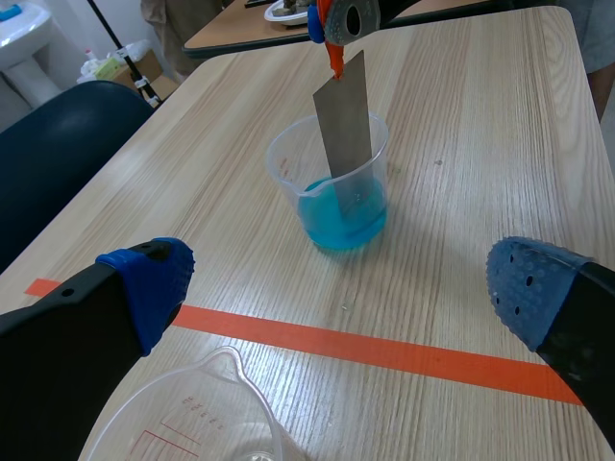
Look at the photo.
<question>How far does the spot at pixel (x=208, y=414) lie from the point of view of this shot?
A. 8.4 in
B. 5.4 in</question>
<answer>A</answer>
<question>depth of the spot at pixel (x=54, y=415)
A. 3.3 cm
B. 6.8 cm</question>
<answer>B</answer>
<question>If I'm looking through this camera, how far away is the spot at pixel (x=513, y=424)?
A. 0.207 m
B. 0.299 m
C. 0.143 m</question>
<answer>A</answer>
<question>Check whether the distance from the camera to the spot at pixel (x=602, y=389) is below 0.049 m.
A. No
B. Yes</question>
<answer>A</answer>
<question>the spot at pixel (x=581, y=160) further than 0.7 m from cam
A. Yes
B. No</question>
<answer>B</answer>
